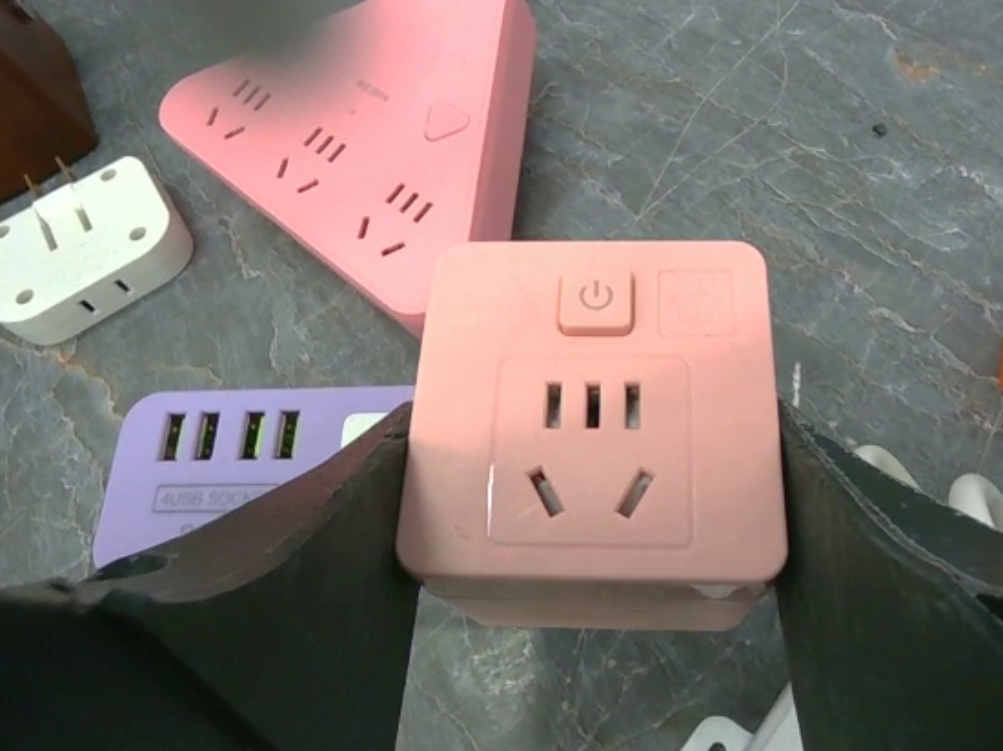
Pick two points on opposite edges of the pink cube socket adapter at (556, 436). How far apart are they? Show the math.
Actual span ≈ 5.8 cm
Edges: (410, 436), (778, 436)
Span in the image = 778 − 410 = 368 px
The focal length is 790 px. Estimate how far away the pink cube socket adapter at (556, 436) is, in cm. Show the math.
Depth = focal length × actual span / span in the image = 790 × 5.8 / 368 = 12.5 cm
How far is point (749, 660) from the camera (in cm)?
19.1
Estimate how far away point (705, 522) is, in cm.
11.7
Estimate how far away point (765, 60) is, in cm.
29.9
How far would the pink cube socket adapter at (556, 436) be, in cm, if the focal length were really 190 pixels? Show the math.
Depth = focal length × actual span / span in the image = 190 × 5.8 / 368 = 3.0 cm
